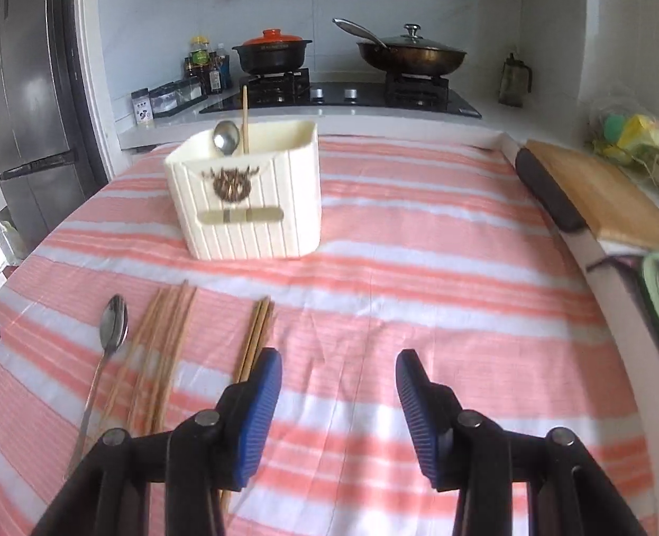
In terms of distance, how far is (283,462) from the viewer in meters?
0.195

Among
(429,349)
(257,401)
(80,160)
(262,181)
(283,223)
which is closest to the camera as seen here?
(257,401)

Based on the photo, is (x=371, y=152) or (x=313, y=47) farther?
(x=313, y=47)

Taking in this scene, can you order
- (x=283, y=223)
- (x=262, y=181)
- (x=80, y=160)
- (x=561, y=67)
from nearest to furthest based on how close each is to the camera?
(x=262, y=181) → (x=283, y=223) → (x=561, y=67) → (x=80, y=160)

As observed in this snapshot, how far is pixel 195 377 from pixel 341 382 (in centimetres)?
12.3

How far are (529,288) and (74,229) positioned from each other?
27.69 inches

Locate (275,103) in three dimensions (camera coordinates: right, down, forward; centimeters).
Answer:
(-14.6, -44.3, 78.7)

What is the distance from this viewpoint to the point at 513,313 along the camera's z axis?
0.933 ft

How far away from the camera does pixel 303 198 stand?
1.066 feet

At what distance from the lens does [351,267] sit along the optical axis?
345 mm

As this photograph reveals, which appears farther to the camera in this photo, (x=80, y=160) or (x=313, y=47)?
(x=313, y=47)

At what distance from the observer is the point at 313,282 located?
33.1cm

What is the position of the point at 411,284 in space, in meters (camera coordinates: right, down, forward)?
(0.083, 0.017, 0.322)

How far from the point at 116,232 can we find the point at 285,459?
1.396 feet

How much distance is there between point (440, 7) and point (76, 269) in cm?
130.7

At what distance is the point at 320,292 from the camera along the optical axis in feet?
1.052

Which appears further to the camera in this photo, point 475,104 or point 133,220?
point 475,104

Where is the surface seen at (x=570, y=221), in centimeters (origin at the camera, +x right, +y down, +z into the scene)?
(30.7, -6.0, 32.9)

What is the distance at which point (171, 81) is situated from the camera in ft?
3.100

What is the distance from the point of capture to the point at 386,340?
0.273 meters

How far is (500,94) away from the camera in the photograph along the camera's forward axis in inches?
36.36

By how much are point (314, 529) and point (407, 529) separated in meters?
0.059

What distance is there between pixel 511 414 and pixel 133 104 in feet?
3.562
